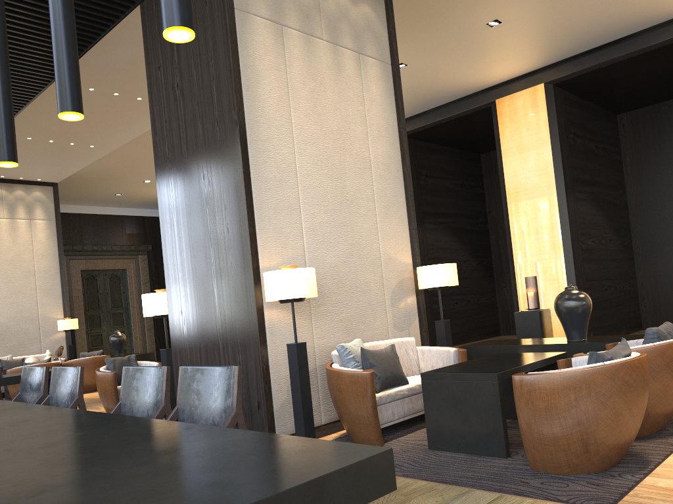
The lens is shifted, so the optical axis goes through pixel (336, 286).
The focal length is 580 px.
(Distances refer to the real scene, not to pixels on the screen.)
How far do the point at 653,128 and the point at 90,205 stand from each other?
1332 centimetres

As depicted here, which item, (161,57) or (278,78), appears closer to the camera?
(278,78)

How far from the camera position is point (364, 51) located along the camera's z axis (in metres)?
5.55

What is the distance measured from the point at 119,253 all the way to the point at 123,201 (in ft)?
5.02

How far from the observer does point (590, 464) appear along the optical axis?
3057 mm

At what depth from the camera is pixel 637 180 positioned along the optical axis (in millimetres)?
10920

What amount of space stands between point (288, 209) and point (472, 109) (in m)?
6.46

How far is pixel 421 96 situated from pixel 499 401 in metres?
7.36

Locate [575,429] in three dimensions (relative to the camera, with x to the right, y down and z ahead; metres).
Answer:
(1.23, 0.74, 3.01)

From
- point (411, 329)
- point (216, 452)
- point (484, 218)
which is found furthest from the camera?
point (484, 218)

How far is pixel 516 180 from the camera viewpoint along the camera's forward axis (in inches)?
373

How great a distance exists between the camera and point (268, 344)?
4.37 m

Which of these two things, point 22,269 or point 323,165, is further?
point 22,269

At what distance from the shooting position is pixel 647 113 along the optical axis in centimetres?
1075

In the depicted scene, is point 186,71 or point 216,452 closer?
point 216,452

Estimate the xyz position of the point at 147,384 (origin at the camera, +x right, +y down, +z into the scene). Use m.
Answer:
(-0.96, 0.50, 2.96)

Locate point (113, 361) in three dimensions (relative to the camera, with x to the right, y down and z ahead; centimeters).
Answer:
(-268, 90, 700)

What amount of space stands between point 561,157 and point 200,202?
21.1ft

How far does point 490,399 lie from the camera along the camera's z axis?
3.58 metres

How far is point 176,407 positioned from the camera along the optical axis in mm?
2672

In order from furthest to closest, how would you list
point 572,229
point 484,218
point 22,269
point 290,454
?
point 484,218 → point 22,269 → point 572,229 → point 290,454

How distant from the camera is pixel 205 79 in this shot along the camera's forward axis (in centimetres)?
461

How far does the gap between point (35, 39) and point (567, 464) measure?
6009 millimetres
